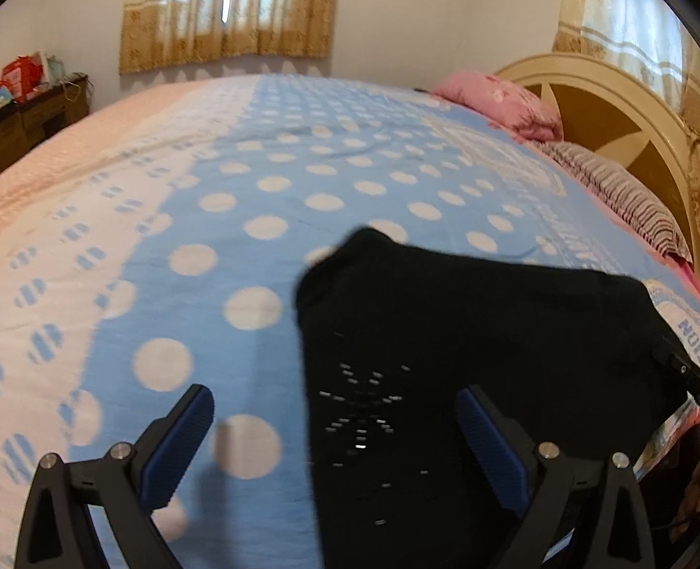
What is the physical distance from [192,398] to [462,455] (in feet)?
0.343

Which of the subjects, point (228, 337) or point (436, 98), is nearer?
point (228, 337)

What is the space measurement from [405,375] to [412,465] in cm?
3.6

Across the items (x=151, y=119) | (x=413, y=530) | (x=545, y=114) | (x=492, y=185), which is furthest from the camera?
(x=545, y=114)

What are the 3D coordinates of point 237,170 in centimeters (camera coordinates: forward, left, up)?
(26.7, 10.9, 11.4)

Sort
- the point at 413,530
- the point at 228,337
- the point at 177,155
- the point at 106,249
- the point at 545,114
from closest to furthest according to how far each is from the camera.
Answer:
the point at 413,530 → the point at 228,337 → the point at 106,249 → the point at 177,155 → the point at 545,114

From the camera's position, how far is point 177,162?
270 millimetres

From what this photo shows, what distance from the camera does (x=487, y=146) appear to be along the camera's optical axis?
565mm

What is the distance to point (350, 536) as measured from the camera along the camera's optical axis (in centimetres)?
7.6

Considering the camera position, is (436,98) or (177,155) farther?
(436,98)

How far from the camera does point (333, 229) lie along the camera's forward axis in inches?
8.35

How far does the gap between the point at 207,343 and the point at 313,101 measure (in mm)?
633

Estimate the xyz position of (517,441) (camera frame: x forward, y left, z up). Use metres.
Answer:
(0.068, -0.050, -0.044)

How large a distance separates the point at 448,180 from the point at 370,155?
0.323 feet

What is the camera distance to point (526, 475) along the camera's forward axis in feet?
0.179

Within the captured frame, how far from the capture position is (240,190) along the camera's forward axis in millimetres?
238

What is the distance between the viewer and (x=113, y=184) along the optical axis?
0.229 metres

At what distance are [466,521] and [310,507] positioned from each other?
0.064 meters

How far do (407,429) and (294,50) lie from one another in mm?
2260

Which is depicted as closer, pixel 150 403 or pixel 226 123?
pixel 150 403

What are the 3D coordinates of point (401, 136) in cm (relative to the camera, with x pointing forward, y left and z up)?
(43.6, -8.6, 24.0)

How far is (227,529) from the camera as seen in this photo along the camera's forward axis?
0.083 metres

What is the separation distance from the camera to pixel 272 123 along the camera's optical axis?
40.7 centimetres
